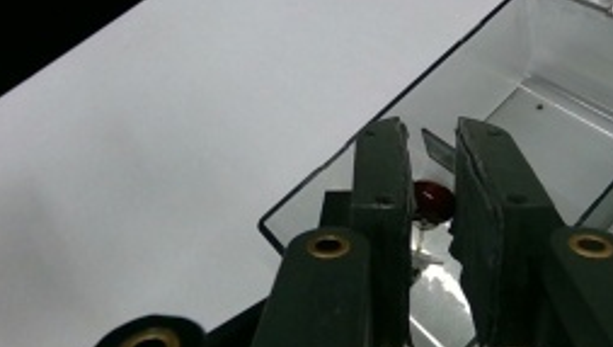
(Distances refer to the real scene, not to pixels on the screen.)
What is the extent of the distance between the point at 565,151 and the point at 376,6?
126mm

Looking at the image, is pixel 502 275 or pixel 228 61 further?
pixel 228 61

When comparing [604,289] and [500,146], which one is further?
[500,146]

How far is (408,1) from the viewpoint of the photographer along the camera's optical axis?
25.1cm

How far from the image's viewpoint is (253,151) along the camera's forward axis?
0.771 feet

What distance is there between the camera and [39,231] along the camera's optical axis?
25.7 cm

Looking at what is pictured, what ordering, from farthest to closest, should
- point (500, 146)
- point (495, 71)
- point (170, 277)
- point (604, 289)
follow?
point (170, 277)
point (495, 71)
point (500, 146)
point (604, 289)

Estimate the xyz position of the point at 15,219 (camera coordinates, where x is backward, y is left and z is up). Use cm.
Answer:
(-26.9, 13.4, -2.1)

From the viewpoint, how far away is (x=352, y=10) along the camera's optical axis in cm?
26.3

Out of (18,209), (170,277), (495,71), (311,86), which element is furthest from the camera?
(18,209)

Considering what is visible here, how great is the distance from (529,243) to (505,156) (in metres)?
0.019

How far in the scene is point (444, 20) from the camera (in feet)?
0.768

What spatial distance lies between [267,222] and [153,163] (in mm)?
117

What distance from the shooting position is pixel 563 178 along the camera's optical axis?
0.554 ft

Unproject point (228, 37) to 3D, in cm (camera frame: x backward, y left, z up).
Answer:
(-28.8, 4.1, 7.4)

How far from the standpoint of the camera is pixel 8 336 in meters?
0.230

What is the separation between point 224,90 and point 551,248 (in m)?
0.217

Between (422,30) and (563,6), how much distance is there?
0.270 feet

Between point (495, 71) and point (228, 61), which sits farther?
point (228, 61)

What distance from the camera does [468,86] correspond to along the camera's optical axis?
0.175m

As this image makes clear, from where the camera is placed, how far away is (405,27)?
241mm

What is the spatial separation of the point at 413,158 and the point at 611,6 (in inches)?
3.17

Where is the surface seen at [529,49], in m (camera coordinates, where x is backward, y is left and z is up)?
(-0.185, -0.083, 0.046)
